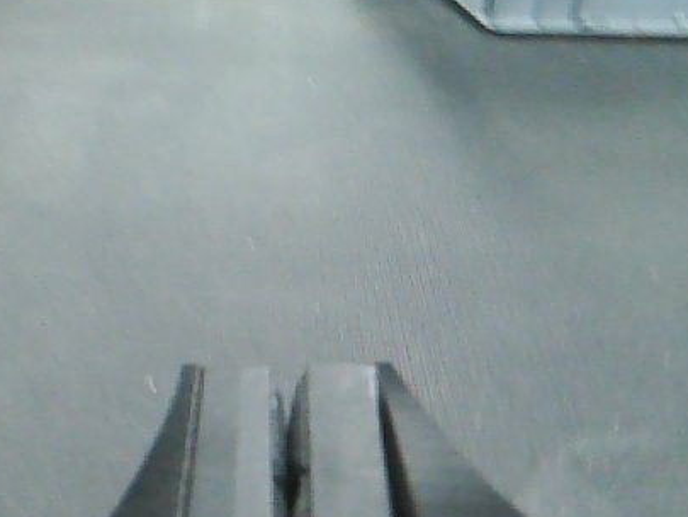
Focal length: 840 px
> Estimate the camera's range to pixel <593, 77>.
The camera is 684 millimeters from pixel <593, 77>.
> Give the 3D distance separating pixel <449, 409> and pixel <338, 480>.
approx 254 millimeters
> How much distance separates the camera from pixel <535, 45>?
743 millimeters from the camera.
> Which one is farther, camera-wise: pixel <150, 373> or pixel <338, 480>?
That would be pixel <150, 373>.
